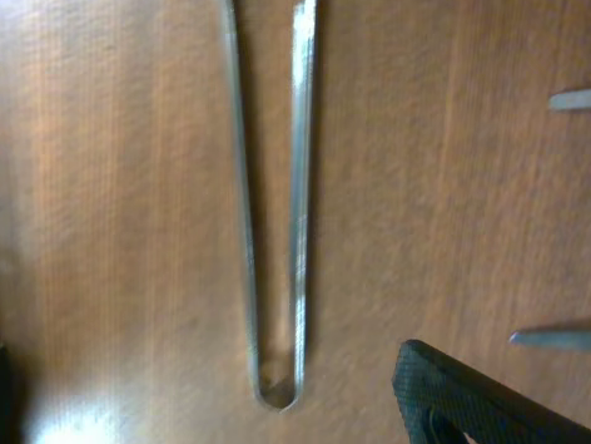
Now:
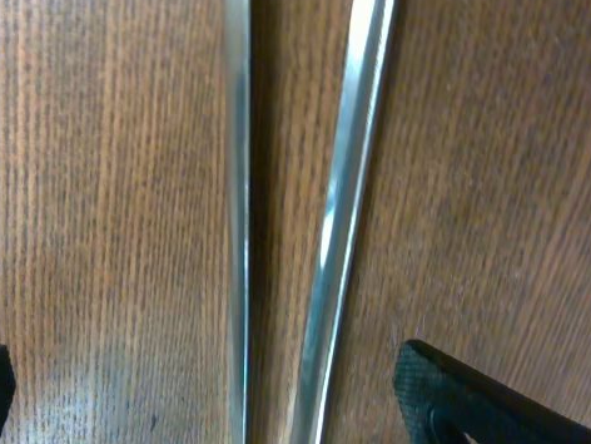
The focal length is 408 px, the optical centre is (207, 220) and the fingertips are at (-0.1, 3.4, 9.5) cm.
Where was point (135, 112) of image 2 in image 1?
[173, 114]
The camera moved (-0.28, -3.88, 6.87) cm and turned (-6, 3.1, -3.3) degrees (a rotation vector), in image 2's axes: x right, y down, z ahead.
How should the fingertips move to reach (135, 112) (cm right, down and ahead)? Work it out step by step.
In image 1: (173, 114)
Lens distortion: small
With the camera's turn undone = (173, 114) rotated by (6, -3.1, 3.3) degrees = (157, 64)
Parallax in y = 64 − 112 = -48 px
Pixels from centre = 64 − 220 = -156 px
Depth = (focal length × move down − pixels from centre × move ahead) ÷ parallax = (408 × (-3.88) − (-156) × 6.87) ÷ (-48) = (-1583.04 − (-1071.72)) ÷ (-48) = -511.32 ÷ (-48) = 10.7 cm
Right of the camera = (x − centre x) × depth ÷ focal length = (135 − 207) × 10.7 ÷ 408 = -1.9 cm
Down from the camera = (y − centre y) × depth ÷ focal length = (112 − 220) × 10.7 ÷ 408 = -2.8 cm
From the fingertips = (right, down, depth) − fingertips = (-1.9, -2.8, 10.7) − (-0.1, 3.4, 9.5) = (-1.8, -6.2, 1.2) cm
Would the fingertips close on that exact spot? no
